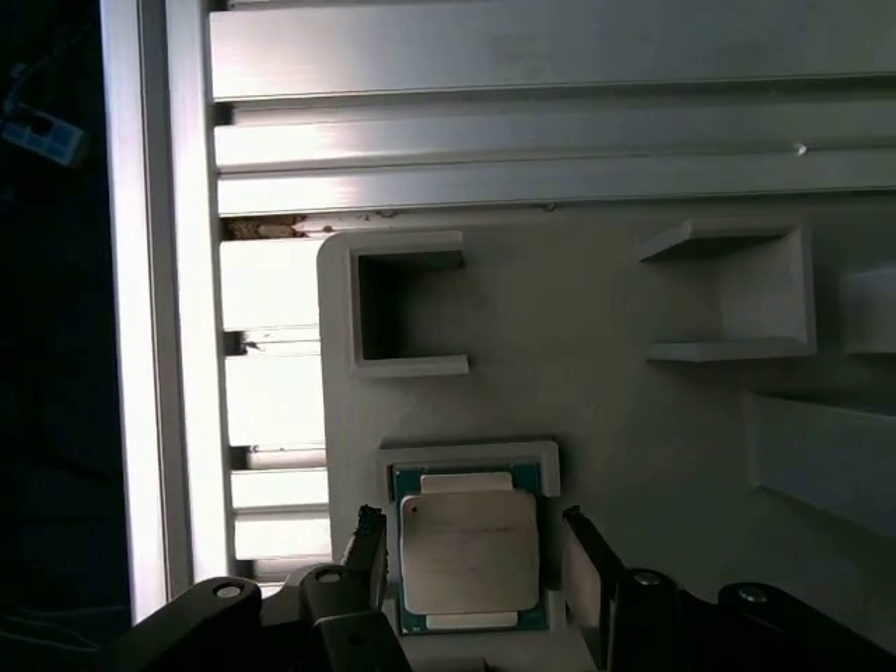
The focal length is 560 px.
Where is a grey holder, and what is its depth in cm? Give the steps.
Pixel: (760, 258)
Edges: (722, 219), (731, 359)
Size in the image = sqrt((731 - 722)**2 + (359 - 219)**2) = 140 px
Real size ~ 3.7 cm
Distance = focal length * real size / size in the image = 560 * 3.7 / 140 = 14.8 cm
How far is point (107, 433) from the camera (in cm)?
102.2
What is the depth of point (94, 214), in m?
1.020
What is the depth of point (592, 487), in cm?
18.6
